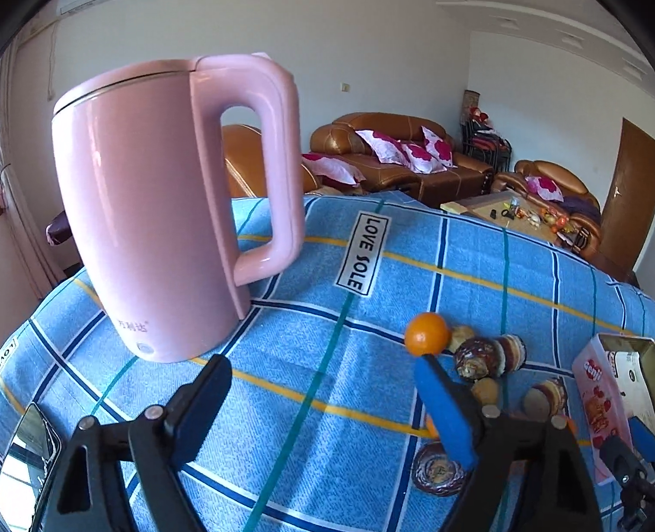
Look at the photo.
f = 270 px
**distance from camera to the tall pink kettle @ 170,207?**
13.8 cm

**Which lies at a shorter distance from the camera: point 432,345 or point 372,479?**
Point 372,479

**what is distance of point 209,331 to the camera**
19.6 cm

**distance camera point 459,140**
347.4 cm

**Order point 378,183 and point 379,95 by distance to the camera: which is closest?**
Point 378,183

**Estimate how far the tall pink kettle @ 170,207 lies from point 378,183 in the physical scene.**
176.7 cm

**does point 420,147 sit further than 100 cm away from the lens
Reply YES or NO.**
YES

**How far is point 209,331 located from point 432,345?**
17.9 cm

